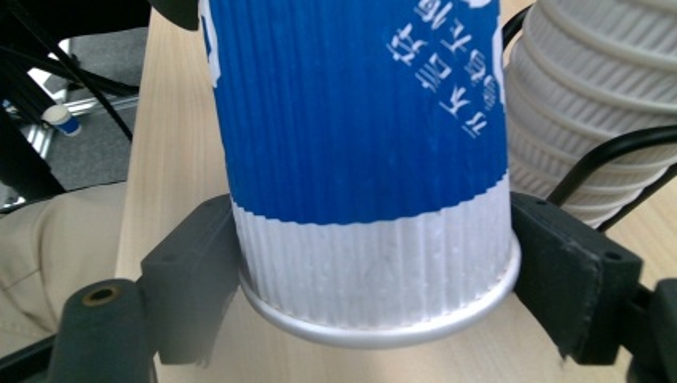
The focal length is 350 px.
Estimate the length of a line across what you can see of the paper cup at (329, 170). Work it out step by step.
True span ≈ 5.3 cm
Endpoints: (228, 179), (505, 156)
Apparent span = √((505 − 228)² + (179 − 156)²) = 278 px
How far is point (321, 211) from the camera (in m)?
0.060
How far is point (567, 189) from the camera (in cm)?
13.2
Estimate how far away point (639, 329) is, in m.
0.062
